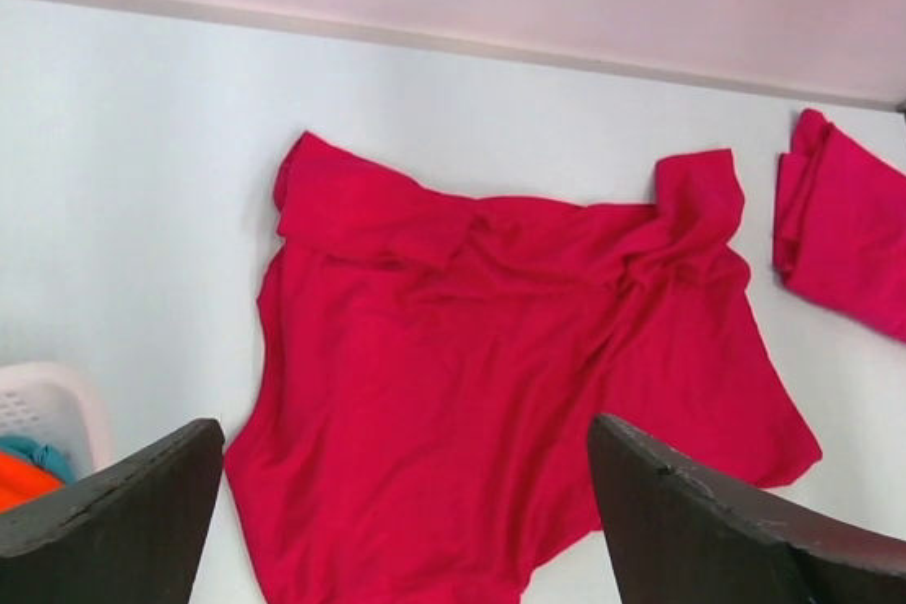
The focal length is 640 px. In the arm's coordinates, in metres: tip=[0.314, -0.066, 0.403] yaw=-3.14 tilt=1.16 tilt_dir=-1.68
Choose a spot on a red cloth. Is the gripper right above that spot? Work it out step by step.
Red cloth: at (454, 335)
Spot straight below the gripper: (292, 499)
Gap right in the picture ≈ 0.140 m
Gap up in the picture ≈ 0.147 m
Picture right, in the arm's axes = (cos(yaw), sin(yaw)) = (cos(-3.14), sin(-3.14)) = (-1.000, -0.002)
Picture up, in the arm's axes = (-sin(yaw), cos(yaw)) = (0.002, -1.000)
Move = gap right × picture right + gap up × picture up = 0.140 × (-1.000, -0.002) + 0.147 × (0.002, -1.000) = (-0.140, -0.147) m
Target = tip + move = (0.314, -0.066) + (-0.140, -0.147) = (0.174, -0.213) m
Length of the move = √((-0.140)² + (-0.147)²) = 0.203 m
Lined up (within 0.02 m)? 0.203 ≥ 0.02, so no
